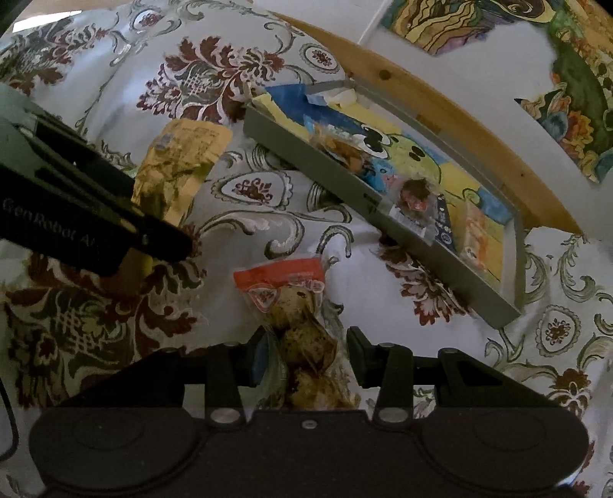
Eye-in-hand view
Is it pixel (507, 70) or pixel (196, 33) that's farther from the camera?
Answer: pixel (507, 70)
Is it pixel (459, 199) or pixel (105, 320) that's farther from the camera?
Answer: pixel (459, 199)
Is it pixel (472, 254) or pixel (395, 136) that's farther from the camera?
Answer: pixel (395, 136)
